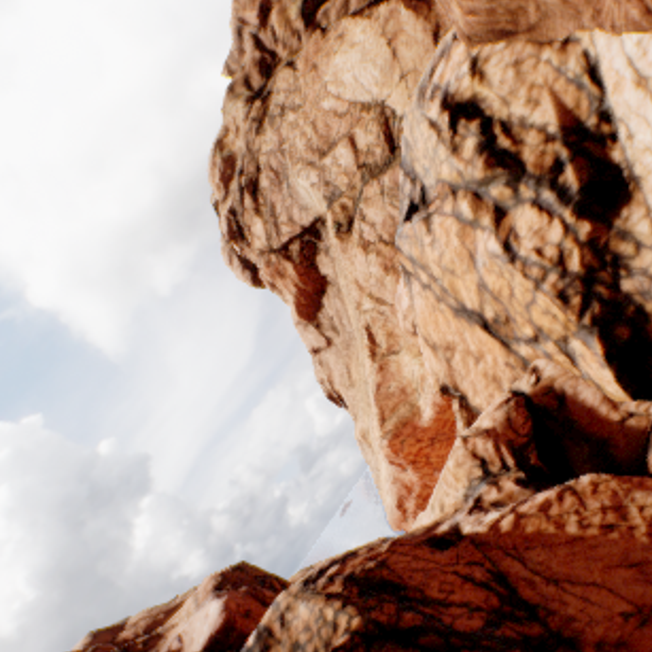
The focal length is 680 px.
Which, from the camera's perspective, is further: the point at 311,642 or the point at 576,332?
the point at 576,332

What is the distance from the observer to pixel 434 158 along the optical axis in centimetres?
1557

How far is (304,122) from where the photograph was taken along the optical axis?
31601mm

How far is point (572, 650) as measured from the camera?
7.78 meters

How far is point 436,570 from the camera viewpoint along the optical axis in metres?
9.56

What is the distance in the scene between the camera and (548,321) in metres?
13.0

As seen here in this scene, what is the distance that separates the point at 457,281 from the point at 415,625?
8.86 m

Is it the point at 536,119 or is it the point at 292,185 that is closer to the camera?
the point at 536,119

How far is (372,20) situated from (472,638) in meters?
25.7

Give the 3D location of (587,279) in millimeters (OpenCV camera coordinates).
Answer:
(4731, -805, 12046)

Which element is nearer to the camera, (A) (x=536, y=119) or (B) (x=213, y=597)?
(A) (x=536, y=119)

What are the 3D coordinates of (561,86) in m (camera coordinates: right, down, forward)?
(4.55, -4.51, 13.25)

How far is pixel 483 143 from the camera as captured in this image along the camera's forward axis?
14.3 m

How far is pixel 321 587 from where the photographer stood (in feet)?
31.2

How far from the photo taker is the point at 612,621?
25.9 ft

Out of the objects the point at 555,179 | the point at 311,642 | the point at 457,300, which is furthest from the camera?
the point at 457,300

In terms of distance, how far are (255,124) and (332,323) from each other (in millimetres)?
10640

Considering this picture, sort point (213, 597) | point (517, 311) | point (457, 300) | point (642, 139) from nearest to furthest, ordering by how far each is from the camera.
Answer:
point (642, 139) < point (517, 311) < point (457, 300) < point (213, 597)

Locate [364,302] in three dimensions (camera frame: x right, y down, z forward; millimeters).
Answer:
(1670, -838, 28063)

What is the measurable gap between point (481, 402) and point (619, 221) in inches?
257

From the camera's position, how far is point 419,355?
2629 centimetres

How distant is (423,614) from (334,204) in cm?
2322

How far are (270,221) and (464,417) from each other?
20043 millimetres
